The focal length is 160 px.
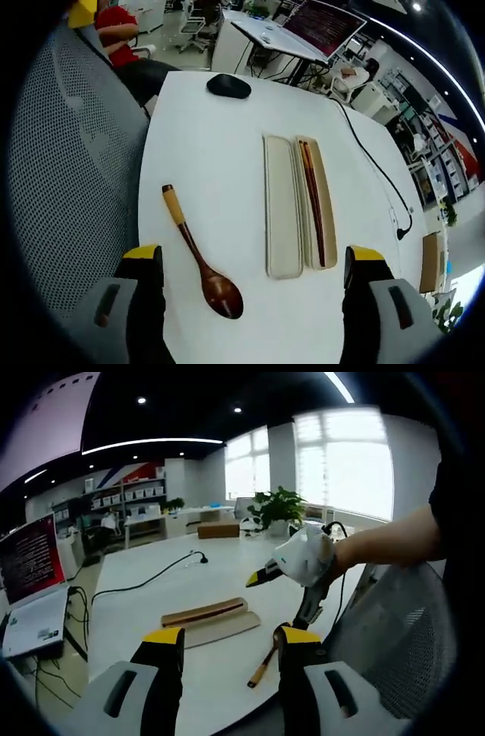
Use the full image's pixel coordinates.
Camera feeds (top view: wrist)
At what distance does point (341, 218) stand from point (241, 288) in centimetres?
21.7

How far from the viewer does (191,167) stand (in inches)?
8.61

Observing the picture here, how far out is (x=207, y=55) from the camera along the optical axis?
1922mm

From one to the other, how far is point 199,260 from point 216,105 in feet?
0.90

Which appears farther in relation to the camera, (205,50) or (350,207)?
(205,50)

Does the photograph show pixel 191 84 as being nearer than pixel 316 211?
No

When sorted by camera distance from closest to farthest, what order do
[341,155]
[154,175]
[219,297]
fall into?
[219,297] → [154,175] → [341,155]

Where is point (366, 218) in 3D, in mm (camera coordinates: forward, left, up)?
(284, -261, -94)

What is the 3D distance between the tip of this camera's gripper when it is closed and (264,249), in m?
0.08

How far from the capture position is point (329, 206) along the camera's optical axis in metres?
0.24

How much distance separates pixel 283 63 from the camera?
5.453 ft

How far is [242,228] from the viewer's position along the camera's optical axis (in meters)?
0.20

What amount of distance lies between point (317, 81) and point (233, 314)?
8.286ft

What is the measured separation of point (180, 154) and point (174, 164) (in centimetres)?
1.8

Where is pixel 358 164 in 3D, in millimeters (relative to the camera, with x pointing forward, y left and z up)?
(368, -297, 35)

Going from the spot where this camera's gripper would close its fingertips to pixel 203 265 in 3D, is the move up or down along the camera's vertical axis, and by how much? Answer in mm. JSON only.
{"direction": "down", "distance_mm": 46}

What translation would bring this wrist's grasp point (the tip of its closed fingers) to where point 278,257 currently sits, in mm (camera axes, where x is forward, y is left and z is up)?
(68, -25, -53)

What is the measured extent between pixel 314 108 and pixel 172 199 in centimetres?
44.4

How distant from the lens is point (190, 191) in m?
0.20

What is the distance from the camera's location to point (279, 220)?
22.3 cm

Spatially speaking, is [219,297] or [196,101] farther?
[196,101]

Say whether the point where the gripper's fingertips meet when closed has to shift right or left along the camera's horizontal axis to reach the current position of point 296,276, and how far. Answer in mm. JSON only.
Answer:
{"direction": "right", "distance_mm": 53}

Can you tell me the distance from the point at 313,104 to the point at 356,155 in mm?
200

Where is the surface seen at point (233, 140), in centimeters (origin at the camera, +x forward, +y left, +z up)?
(26.4, 3.0, 6.1)

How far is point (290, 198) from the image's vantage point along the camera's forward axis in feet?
0.80

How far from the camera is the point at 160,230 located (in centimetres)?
16.5

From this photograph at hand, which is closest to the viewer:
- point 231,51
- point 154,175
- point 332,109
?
point 154,175
